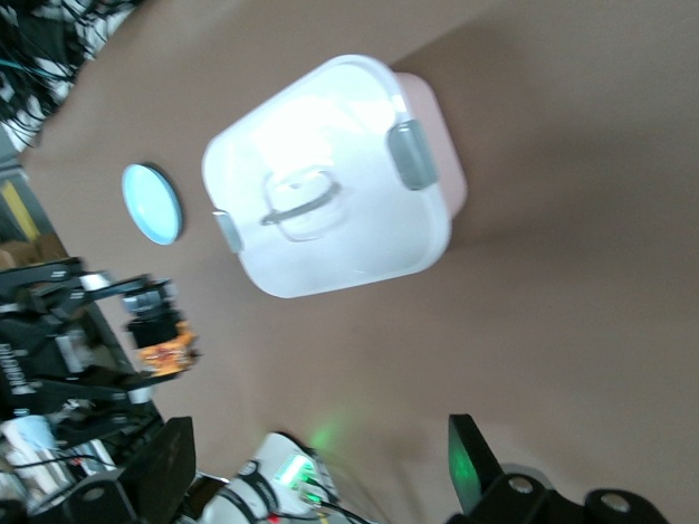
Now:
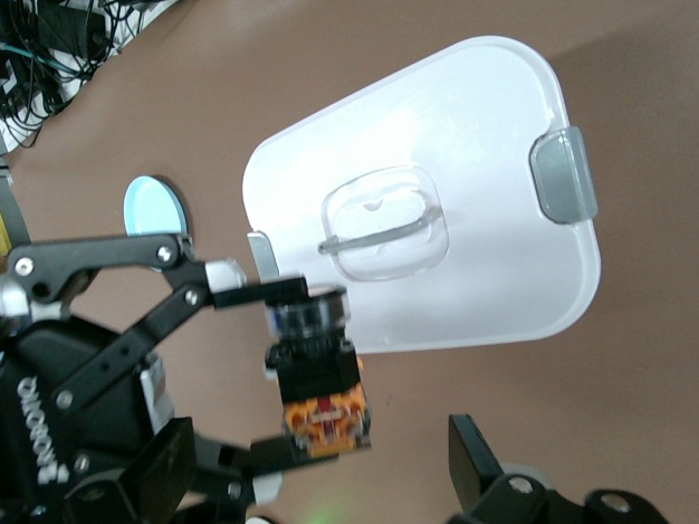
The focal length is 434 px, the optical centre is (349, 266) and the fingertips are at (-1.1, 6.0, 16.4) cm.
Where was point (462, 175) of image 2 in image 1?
[349, 159]
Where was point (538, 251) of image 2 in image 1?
[403, 211]
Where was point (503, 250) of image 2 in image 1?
[382, 212]
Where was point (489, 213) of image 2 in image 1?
[370, 186]
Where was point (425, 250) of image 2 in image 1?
[337, 215]
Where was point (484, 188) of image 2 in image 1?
[363, 168]
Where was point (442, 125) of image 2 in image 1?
[329, 124]
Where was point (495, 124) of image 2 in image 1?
[361, 121]
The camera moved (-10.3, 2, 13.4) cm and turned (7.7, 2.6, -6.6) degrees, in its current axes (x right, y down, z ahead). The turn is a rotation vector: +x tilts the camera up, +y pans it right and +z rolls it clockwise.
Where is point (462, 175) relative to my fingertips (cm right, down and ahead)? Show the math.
Same point in image 1: (349, 159)
Lens distortion: small
Without the rotation = (349, 159) rotated by (-7.7, -2.6, 6.6) degrees = (338, 219)
Disparity in x = 338 − 462 = -124 px
Pixels from centre = 338 − 349 = -11 px
Depth = (focal length × move right − pixels from centre × move ahead) / disparity = (434 × (-10.3) − (-11) × 13.4) / (-124) = (-4470.2 − (-147.4)) / (-124) = -4322.8 / (-124) = 34.9 cm
Right of the camera = (x − centre x) × depth / focal length = (462 − 349) × 34.9 / 434 = 9.1 cm
Down from the camera = (y − centre y) × depth / focal length = (175 − 266) × 34.9 / 434 = -7.3 cm
From the fingertips = (right, down, depth) − fingertips = (9.1, -7.3, 34.9) − (-1.1, 6.0, 16.4) = (10.2, -13.3, 18.5) cm
Between the fingers? no
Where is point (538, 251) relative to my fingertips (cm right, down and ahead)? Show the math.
Same point in image 1: (403, 211)
Lens distortion: small
Without the rotation = (403, 211) rotated by (-7.7, -2.6, 6.6) degrees = (385, 275)
Disparity in x = 385 − 538 = -153 px
Pixels from centre = 385 − 349 = 36 px
Depth = (focal length × move right − pixels from centre × move ahead) / disparity = (434 × (-10.3) − 36 × 13.4) / (-153) = (-4470.2 − 482.4) / (-153) = -4952.6 / (-153) = 32.4 cm
Right of the camera = (x − centre x) × depth / focal length = (538 − 349) × 32.4 / 434 = 14.1 cm
Down from the camera = (y − centre y) × depth / focal length = (251 − 266) × 32.4 / 434 = -1.1 cm
From the fingertips = (right, down, depth) − fingertips = (14.1, -1.1, 32.4) − (-1.1, 6.0, 16.4) = (15.2, -7.1, 16.0) cm
Between the fingers? no
